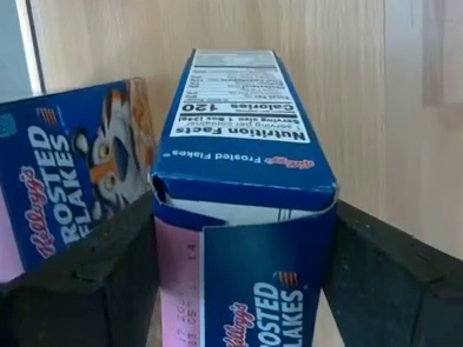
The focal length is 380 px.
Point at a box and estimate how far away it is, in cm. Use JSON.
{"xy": [244, 184], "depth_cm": 7.7}
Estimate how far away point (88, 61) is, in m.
0.226
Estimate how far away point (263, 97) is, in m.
0.119
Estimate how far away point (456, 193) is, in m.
0.237
